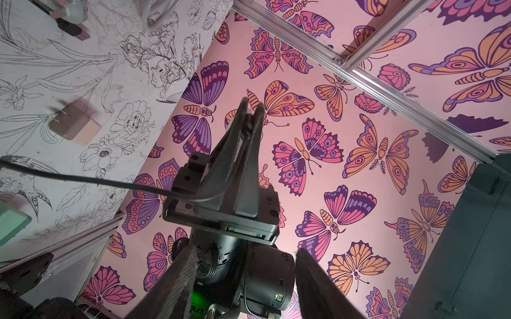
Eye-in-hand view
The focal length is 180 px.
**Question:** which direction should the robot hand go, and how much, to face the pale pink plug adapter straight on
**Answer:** In the plane normal to the approach direction, the tool must move to align with the pale pink plug adapter by 9.5 in to the left and 0.5 in up.

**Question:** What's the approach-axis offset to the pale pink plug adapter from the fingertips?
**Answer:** Along where the gripper points, the separation between its tips and the pale pink plug adapter is 7.0 in.

